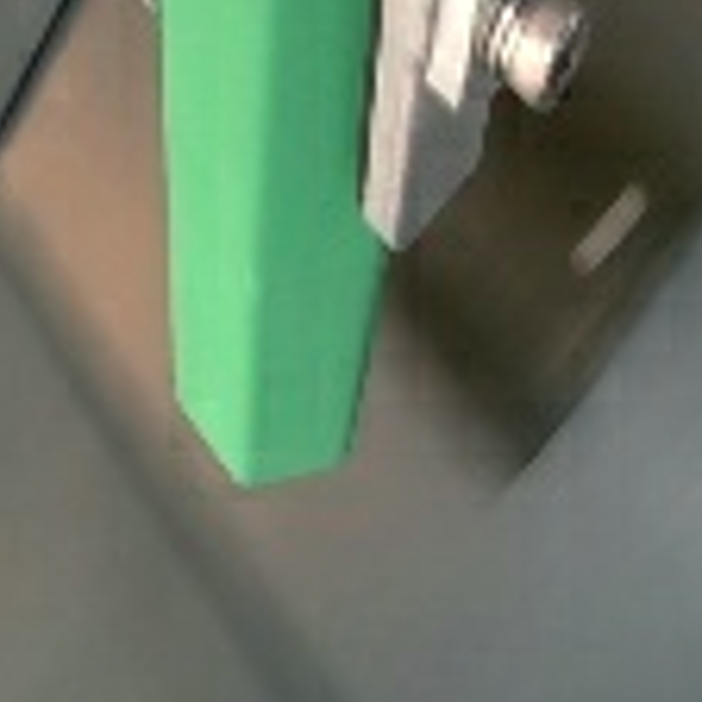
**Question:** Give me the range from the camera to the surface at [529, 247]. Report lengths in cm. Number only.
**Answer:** 38.1

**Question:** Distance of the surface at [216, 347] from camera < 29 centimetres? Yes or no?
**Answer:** Yes

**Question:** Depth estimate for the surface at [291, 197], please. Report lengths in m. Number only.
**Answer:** 0.139

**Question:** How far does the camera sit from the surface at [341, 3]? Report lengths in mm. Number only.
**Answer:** 119

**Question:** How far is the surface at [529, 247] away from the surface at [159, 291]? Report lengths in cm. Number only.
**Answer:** 17.4

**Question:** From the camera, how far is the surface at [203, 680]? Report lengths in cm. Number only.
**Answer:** 40.9

